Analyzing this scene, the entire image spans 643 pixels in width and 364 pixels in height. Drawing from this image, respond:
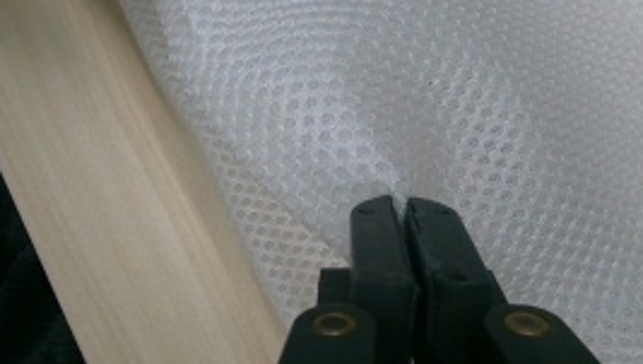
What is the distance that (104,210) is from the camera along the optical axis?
0.559 feet

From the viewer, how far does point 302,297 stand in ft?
0.429

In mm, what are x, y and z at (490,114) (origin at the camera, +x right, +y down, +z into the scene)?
(41, -16, 126)

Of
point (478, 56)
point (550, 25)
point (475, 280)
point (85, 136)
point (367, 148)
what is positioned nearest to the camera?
point (475, 280)

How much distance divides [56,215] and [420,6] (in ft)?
0.424

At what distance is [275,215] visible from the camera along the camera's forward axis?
0.439ft

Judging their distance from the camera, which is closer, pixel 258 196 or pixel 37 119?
pixel 258 196

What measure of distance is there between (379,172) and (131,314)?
9.8cm

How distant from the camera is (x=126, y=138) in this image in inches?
6.92

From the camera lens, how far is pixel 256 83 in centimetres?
11.9

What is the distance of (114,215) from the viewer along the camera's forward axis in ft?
0.556

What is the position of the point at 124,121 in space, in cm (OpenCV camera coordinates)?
(-6.5, -2.0, 17.8)

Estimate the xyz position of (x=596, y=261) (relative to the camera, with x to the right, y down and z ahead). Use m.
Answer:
(0.069, 0.020, 0.127)

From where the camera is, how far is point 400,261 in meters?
0.076

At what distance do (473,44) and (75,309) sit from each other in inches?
5.51

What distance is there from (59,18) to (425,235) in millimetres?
168

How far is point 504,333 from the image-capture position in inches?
2.50

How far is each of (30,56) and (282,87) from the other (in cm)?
12.1

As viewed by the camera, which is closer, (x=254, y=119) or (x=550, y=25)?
(x=254, y=119)

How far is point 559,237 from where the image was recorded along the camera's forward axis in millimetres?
126

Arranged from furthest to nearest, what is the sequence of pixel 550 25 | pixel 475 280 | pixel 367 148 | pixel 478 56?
pixel 550 25
pixel 478 56
pixel 367 148
pixel 475 280

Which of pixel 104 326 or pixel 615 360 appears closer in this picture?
pixel 615 360

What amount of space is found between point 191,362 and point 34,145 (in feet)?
0.297
